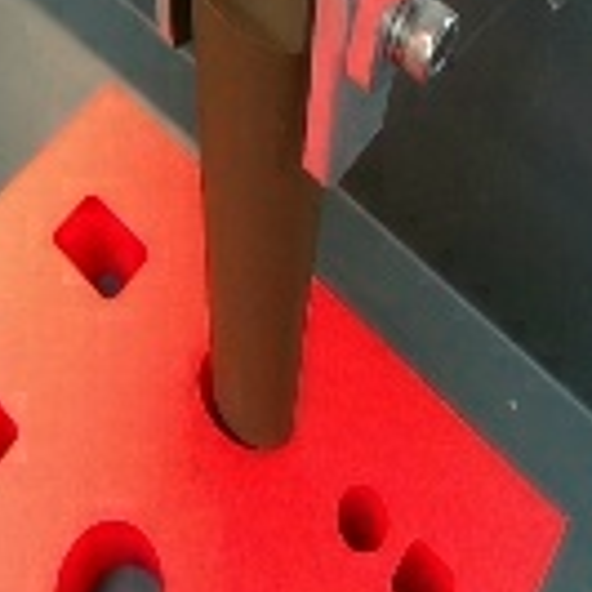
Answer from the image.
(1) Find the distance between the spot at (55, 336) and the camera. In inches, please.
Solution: I'd estimate 10 inches.
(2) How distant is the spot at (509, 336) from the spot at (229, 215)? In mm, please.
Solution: approx 210 millimeters
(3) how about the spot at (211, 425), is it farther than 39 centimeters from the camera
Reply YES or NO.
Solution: NO
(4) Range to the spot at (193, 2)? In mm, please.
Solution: 138 millimeters.
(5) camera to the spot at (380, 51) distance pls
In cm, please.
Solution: 12 centimeters, roughly.
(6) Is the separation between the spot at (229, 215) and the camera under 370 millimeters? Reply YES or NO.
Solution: YES
